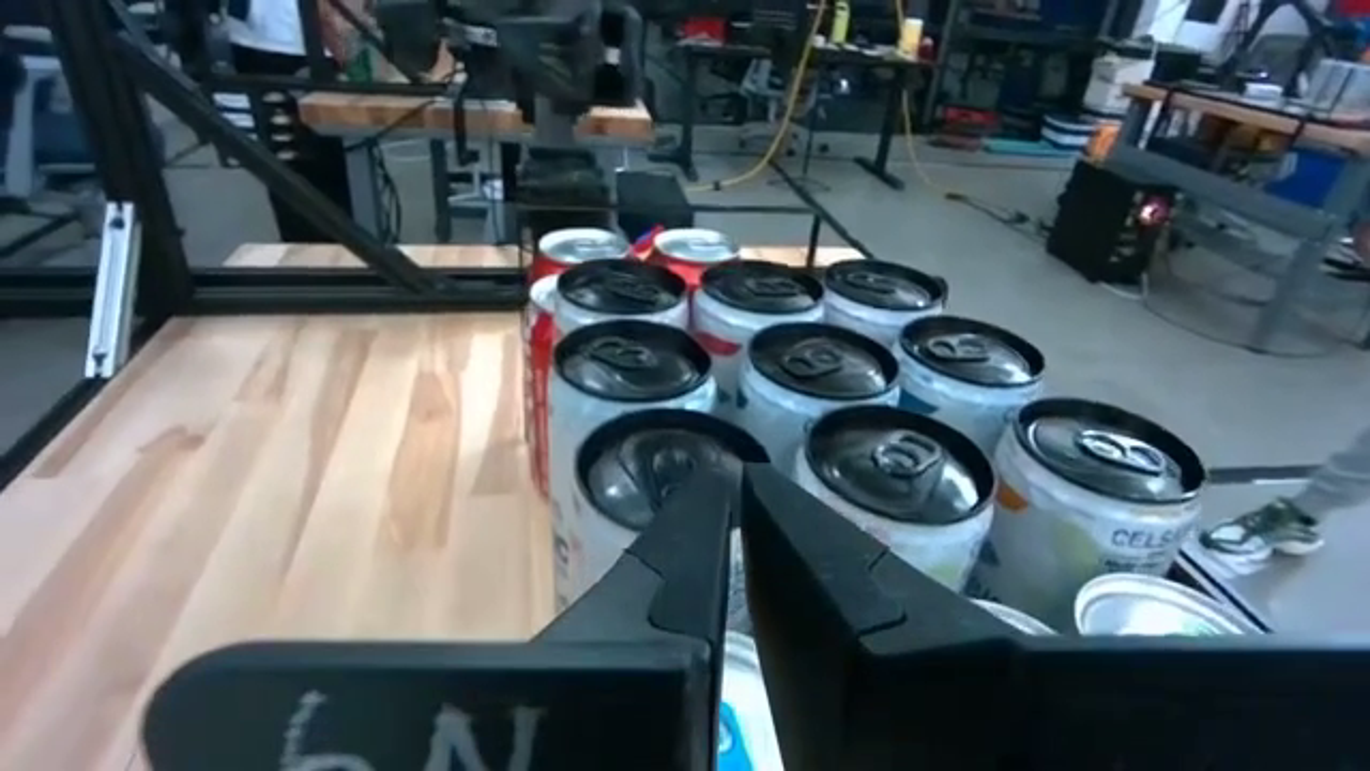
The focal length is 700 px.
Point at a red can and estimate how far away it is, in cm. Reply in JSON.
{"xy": [587, 243], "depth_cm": 41.3}
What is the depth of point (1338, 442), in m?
2.12
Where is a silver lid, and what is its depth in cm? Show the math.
Location: (957, 345)
Opposite edges: (905, 328), (1039, 373)
Size in the image = sqrt((1039 - 905)**2 + (373 - 328)**2) = 141 px
Actual size ~ 5.0 cm
Distance = focal length * actual size / size in the image = 700 * 5.0 / 141 = 24.8 cm
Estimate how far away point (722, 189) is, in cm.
369.3
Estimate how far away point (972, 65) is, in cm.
426.1
